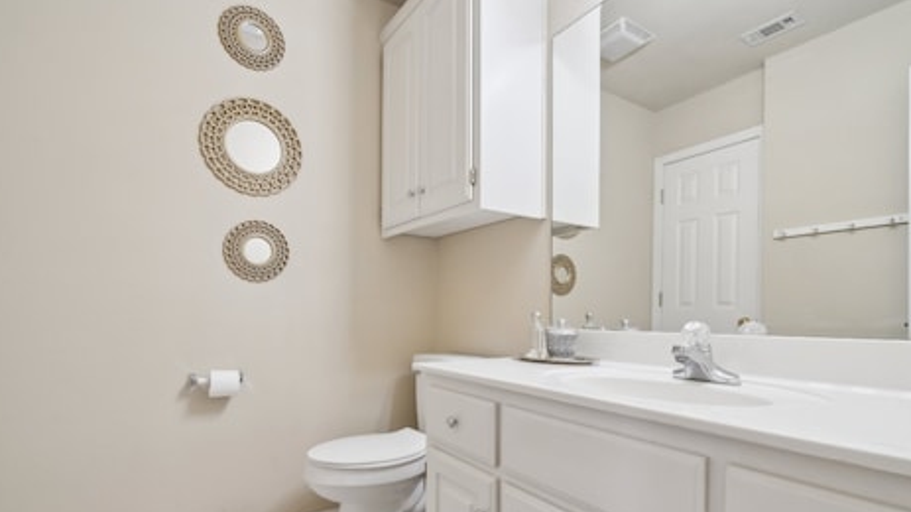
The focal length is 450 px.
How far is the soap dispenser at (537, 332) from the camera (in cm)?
155.1
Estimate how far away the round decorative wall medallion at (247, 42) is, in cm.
181.0
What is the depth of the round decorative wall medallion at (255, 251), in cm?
183.3
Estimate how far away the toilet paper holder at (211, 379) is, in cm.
170.9
